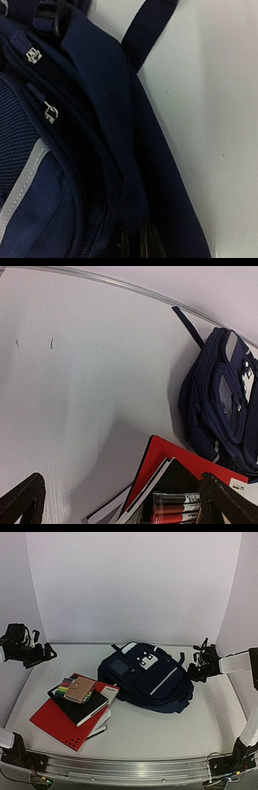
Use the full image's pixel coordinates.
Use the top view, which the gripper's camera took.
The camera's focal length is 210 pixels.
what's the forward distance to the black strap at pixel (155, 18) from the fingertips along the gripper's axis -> 9.1 cm
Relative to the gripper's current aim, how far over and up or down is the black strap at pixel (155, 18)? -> right 0.8 cm and up 9.3 cm
